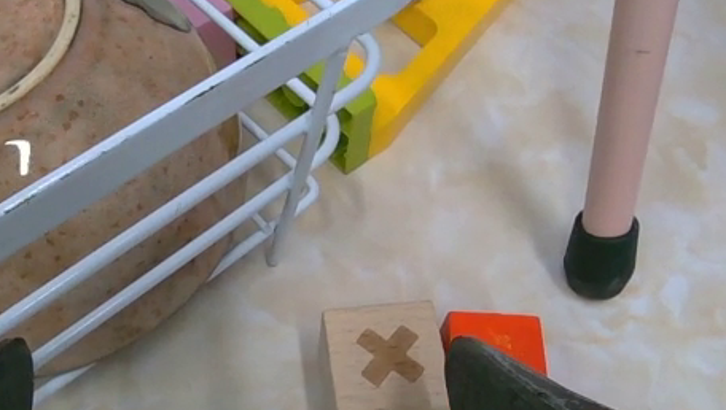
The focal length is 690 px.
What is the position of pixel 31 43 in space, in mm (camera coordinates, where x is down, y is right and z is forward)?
(-37, -75, 149)

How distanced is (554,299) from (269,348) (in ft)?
0.301

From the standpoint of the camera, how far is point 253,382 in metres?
0.201

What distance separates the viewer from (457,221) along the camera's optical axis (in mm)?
240

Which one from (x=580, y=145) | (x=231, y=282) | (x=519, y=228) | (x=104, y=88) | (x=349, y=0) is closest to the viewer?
(x=349, y=0)

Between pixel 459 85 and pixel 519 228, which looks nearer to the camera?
pixel 519 228

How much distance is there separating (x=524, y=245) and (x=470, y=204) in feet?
0.075

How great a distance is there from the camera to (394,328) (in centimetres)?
18.4

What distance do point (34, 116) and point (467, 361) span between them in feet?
0.338

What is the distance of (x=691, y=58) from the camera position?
296 millimetres

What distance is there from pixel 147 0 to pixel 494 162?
0.442 ft

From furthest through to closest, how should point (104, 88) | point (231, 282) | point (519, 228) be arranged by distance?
point (519, 228), point (231, 282), point (104, 88)

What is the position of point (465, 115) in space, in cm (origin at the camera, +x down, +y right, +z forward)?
(-3.3, 3.7, 26.7)

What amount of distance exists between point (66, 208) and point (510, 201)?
175mm

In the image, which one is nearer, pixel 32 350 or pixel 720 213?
pixel 32 350

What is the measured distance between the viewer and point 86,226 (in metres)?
0.145

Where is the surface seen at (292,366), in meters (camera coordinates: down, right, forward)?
(0.049, -0.022, 0.205)

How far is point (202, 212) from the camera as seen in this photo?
17.1 centimetres

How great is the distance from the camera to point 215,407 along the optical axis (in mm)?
196

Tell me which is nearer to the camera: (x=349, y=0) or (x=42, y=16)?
(x=349, y=0)

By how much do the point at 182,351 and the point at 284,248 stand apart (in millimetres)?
48

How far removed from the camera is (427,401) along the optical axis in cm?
17.4

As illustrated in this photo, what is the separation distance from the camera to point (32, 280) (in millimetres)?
144
